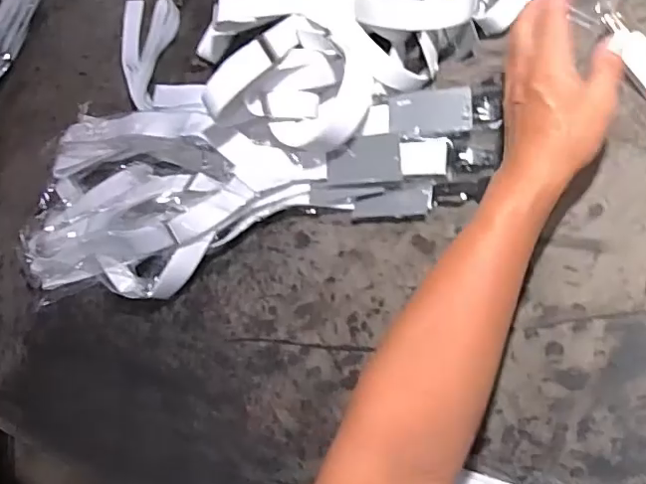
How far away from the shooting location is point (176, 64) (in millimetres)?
769

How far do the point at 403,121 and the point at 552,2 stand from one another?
0.531 feet

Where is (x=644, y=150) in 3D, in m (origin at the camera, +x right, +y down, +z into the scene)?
(0.240, -0.075, 0.417)

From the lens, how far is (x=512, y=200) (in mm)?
383

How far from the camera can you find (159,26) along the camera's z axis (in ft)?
2.48

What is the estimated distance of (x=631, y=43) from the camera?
1.372 feet

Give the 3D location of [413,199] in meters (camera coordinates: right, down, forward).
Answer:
(0.075, -0.035, 0.507)

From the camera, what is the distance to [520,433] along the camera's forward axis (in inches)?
16.50

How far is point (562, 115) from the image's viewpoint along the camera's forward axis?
0.39 m

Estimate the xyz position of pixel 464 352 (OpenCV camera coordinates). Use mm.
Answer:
(83, 65, 350)

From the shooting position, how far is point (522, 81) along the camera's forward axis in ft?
1.32

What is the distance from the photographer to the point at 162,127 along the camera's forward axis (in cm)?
63.1

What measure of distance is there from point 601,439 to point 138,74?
68.4 cm

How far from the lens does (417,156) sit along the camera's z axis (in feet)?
1.65
